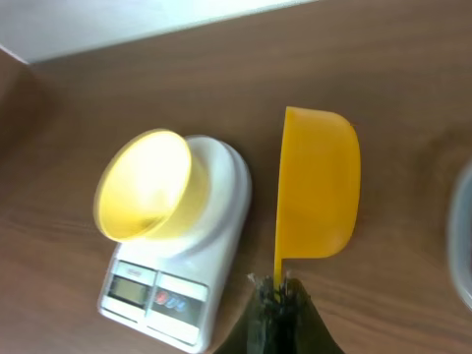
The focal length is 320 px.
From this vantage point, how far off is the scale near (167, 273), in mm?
333 mm
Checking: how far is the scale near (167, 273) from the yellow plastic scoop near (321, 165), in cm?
28.0 cm
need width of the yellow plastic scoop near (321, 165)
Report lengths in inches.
1.1 in
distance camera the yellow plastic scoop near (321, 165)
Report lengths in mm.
112 mm
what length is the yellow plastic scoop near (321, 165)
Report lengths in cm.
5.4 cm
